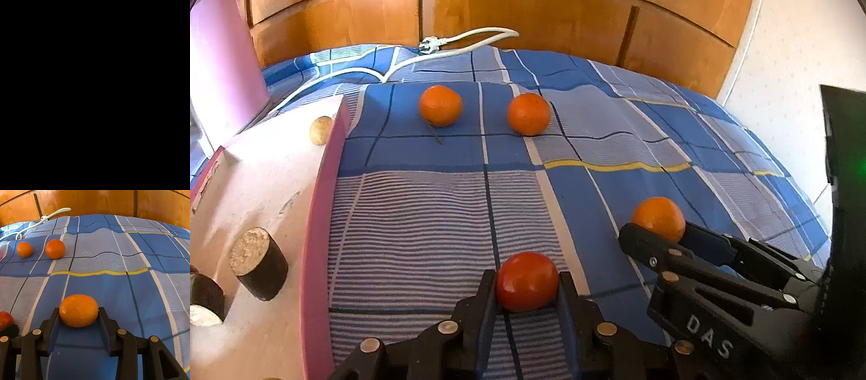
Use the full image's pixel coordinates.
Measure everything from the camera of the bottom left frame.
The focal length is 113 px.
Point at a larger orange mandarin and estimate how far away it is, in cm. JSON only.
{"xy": [78, 310], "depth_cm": 10.0}
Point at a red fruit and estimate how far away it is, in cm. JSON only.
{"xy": [2, 320], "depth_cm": 10.3}
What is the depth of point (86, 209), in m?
0.371
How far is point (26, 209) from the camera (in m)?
0.372
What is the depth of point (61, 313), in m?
0.106
